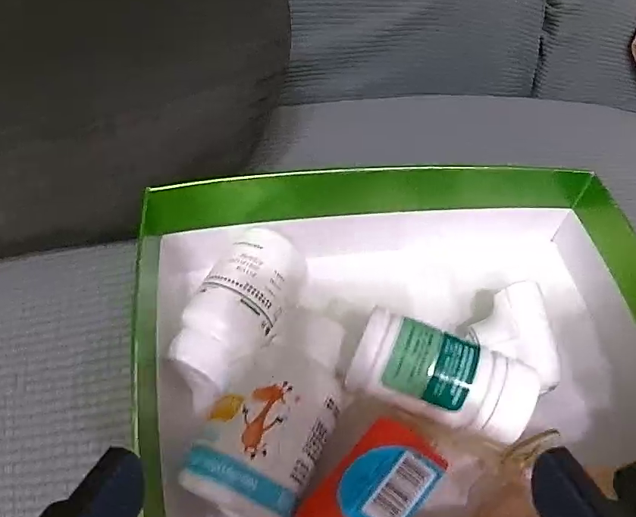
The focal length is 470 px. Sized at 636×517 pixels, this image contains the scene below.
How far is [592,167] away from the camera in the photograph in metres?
0.390

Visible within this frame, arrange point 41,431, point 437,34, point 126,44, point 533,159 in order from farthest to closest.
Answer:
point 437,34 > point 533,159 > point 126,44 > point 41,431

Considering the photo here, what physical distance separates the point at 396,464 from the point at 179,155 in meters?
0.194

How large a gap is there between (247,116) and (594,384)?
0.846 ft

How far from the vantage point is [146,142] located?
244 millimetres

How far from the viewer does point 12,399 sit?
0.212m

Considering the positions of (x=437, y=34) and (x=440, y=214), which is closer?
(x=440, y=214)

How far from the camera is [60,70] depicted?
230 millimetres

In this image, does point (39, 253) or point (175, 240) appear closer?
point (175, 240)

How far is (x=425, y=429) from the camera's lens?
18.1cm

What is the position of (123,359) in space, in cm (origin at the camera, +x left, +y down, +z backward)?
(10.8, 5.3, -23.6)

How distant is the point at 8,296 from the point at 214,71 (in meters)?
0.190

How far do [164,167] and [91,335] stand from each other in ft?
0.342

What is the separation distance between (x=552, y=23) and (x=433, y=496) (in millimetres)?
522

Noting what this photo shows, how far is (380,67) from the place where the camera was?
44.6cm

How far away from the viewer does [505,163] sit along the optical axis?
1.224 ft

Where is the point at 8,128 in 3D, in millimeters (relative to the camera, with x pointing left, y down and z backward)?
(185, -84, -227)

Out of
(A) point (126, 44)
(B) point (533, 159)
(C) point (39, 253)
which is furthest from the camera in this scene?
(B) point (533, 159)

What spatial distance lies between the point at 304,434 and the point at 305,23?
14.41 inches

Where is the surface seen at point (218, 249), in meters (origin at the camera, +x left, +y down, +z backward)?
(0.054, -0.006, -0.250)

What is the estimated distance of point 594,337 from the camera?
10.23 inches

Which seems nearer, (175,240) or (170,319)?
(170,319)

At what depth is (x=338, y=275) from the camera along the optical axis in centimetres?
27.5
